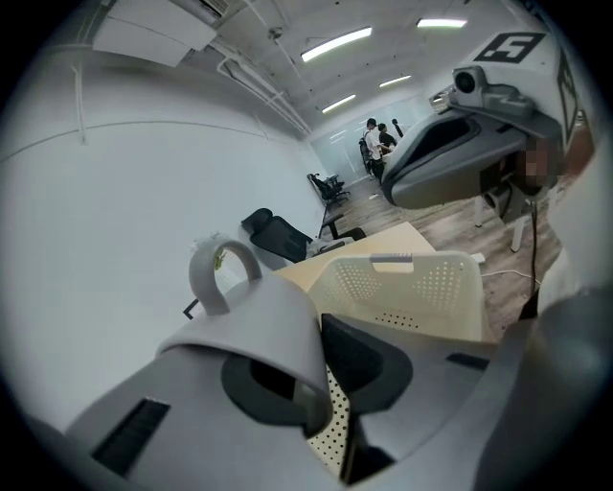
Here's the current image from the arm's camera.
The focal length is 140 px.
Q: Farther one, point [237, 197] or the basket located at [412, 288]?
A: Point [237, 197] sits farther back.
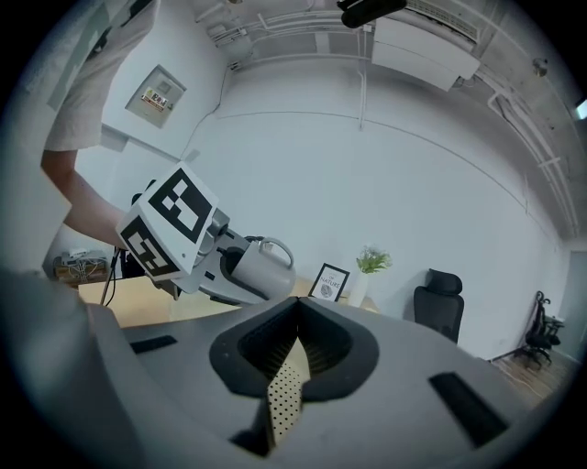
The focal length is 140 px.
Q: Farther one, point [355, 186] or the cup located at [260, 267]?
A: Point [355, 186] sits farther back.
